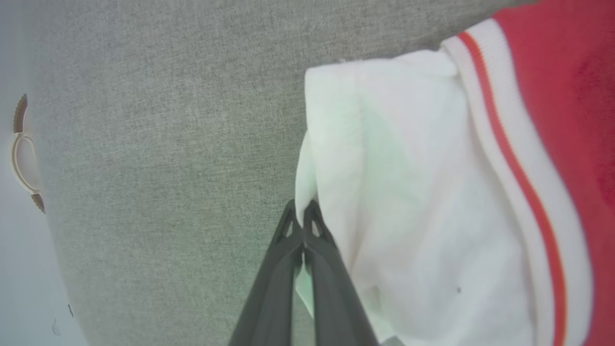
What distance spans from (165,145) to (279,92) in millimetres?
82

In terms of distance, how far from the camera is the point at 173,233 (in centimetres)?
14.9

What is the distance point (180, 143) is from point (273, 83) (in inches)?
2.72

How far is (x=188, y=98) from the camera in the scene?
0.14 metres

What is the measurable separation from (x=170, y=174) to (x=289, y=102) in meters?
0.09

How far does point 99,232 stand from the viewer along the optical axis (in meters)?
0.16

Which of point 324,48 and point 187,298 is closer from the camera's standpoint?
point 324,48

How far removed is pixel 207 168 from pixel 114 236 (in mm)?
97

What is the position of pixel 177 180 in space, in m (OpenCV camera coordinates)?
(-0.080, 0.009, 0.144)

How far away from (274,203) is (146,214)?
3.74 inches

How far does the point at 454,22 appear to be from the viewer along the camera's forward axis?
0.317 feet

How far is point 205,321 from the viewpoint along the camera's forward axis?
0.15 metres

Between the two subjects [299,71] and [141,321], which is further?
[141,321]

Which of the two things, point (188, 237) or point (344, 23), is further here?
point (188, 237)

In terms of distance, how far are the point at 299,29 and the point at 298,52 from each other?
1.1 cm

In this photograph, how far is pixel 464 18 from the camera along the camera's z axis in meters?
0.10

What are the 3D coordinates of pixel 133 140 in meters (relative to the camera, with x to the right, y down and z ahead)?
(-0.115, -0.017, 0.153)

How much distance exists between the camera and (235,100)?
0.419 ft

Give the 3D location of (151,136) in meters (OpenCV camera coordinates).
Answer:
(-0.099, -0.020, 0.148)

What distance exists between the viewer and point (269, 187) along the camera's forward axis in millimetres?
126

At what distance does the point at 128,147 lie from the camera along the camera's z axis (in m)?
0.15
